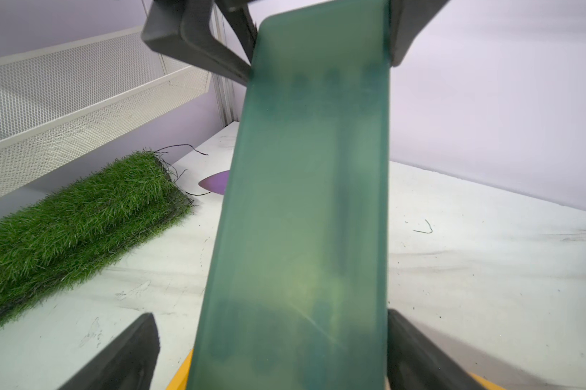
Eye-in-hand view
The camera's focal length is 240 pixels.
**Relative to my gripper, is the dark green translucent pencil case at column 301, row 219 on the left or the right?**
Going by the photo, right.

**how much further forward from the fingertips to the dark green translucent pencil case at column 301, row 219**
It's 0.017m.

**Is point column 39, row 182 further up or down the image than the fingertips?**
In the image, point column 39, row 182 appears further up.

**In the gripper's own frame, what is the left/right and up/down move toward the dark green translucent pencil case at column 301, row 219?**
Shift 0.013m right and 0.035m up.

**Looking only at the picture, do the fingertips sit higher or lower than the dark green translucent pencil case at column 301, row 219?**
The fingertips are lower in the picture.

